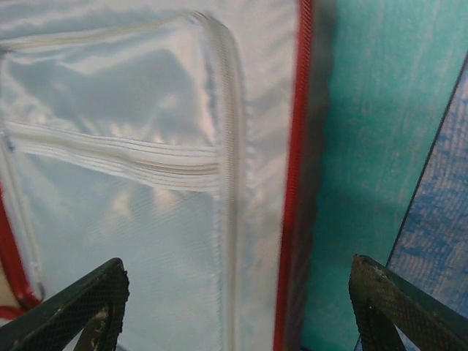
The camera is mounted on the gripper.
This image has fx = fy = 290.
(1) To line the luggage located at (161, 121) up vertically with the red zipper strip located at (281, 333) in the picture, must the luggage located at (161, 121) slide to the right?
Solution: yes
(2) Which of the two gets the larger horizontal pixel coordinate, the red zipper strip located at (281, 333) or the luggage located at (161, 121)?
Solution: the red zipper strip
